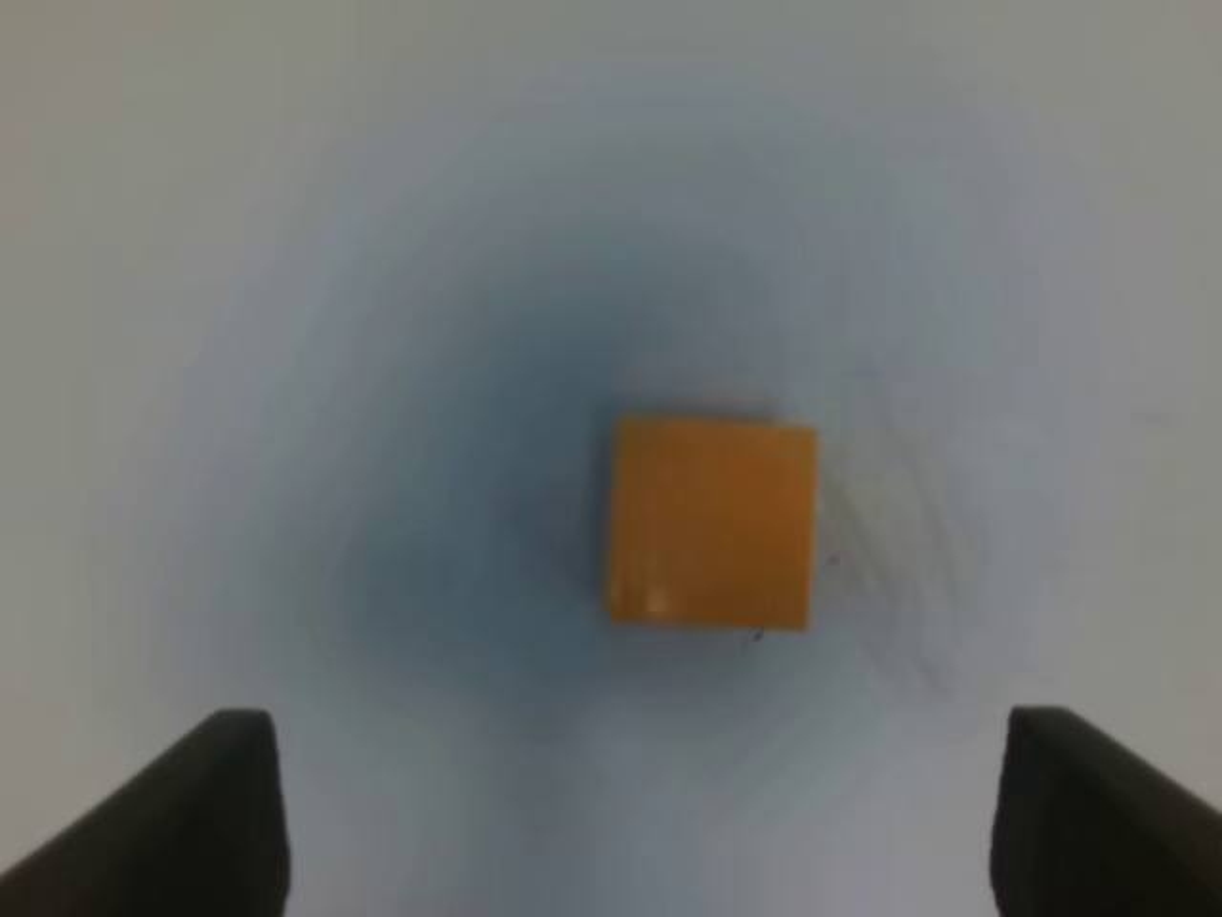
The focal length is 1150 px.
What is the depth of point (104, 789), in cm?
26.0
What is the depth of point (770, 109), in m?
0.278
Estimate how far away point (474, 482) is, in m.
0.269
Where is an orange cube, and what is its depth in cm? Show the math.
Location: (711, 543)
Edge pixels: (610, 519), (814, 528)
Size in the image = √((814 - 610)² + (528 - 519)²) = 204 px
True size ≈ 4.0 cm
Distance from the camera = focal length × true size / size in the image = 1150 × 4.0 / 204 = 22.5 cm
